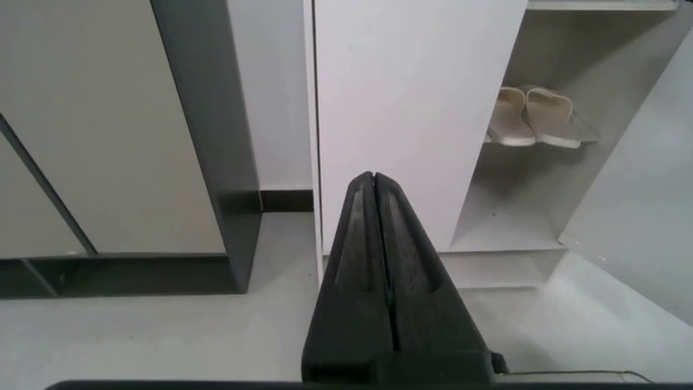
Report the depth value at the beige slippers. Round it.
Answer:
Around 27 inches.
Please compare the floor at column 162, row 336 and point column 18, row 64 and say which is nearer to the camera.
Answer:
Point column 18, row 64.
